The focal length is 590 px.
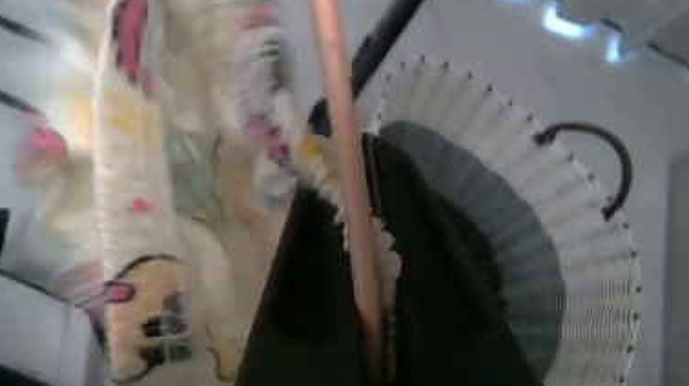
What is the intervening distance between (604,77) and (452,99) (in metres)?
0.798

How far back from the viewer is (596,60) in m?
1.505

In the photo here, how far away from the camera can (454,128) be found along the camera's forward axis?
3.038 ft

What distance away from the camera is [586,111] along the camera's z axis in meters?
1.452

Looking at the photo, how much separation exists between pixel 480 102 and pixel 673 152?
0.884m

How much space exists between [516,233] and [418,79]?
1.051 ft

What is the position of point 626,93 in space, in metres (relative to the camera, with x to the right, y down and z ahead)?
(0.690, -0.246, 1.506)

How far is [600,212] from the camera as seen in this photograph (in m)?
0.836

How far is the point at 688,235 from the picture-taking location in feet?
4.539

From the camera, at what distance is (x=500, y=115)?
86.0 cm

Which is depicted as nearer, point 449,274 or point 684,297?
point 449,274

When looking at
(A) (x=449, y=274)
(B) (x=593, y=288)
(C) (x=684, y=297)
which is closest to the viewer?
(A) (x=449, y=274)

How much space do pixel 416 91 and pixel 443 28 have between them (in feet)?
1.884

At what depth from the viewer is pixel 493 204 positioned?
1.003 m

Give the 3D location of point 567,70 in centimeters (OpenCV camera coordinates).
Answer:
(53.7, -29.9, 147.1)

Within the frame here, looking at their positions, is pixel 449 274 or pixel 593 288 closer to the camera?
pixel 449 274

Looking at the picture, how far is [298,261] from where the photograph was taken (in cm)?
9.6

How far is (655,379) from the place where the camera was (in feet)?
4.275

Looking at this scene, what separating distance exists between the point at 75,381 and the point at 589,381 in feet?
2.172

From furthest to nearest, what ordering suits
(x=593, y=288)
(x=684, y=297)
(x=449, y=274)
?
(x=684, y=297)
(x=593, y=288)
(x=449, y=274)

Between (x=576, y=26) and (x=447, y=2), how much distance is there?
35.2 centimetres

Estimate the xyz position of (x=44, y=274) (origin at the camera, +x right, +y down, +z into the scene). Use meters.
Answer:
(-0.503, 0.136, 0.967)
